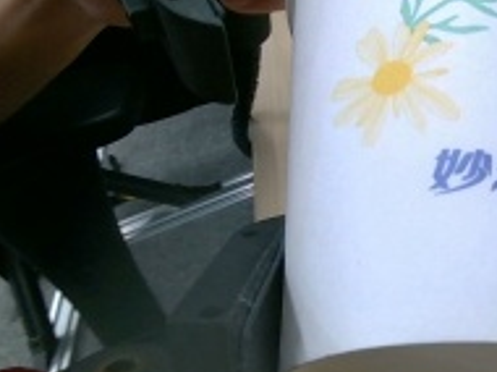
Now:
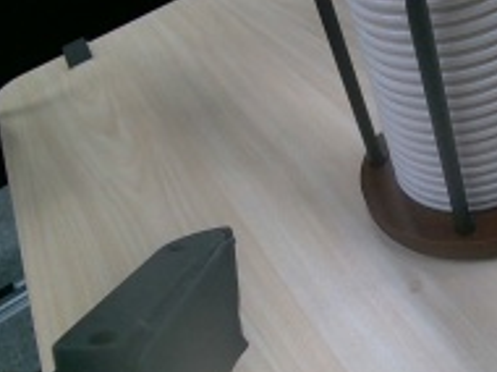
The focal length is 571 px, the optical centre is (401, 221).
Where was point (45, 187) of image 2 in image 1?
[284, 135]
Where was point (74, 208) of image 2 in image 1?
hidden
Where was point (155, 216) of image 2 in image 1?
hidden
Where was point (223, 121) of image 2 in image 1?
hidden
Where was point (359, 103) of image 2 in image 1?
out of view
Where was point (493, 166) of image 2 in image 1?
out of view
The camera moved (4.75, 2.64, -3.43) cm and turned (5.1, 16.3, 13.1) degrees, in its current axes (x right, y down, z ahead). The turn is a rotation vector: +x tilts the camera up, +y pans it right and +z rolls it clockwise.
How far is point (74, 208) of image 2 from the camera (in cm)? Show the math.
In image 1: hidden, so can't triangulate
Depth by eye: about 32.5 cm
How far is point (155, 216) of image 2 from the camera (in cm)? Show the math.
In image 1: hidden, so can't triangulate
Depth by eye: about 30.4 cm
